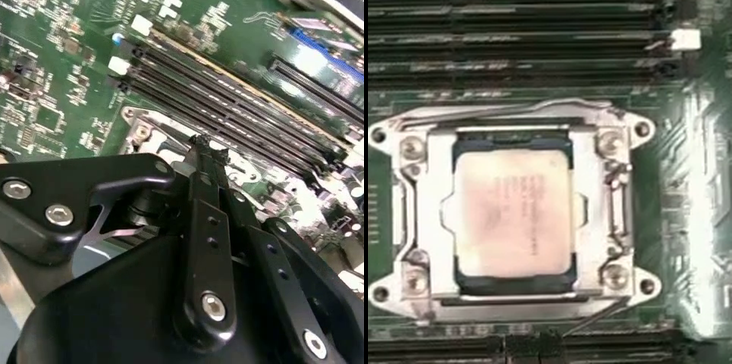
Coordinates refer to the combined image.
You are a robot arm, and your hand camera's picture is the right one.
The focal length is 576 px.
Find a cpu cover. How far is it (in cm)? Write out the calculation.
Pixel: (420, 201)
Opposite edges: (395, 214), (631, 207)
Apparent span = √((631 - 395)² + (214 - 207)²) = 236 px
Real span ≈ 8.2 cm
Depth = focal length · real span / apparent span = 576 · 8.2 / 236 = 20.0 cm
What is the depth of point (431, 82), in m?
0.203
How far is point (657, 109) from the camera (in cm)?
20.8
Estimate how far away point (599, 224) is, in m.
0.197
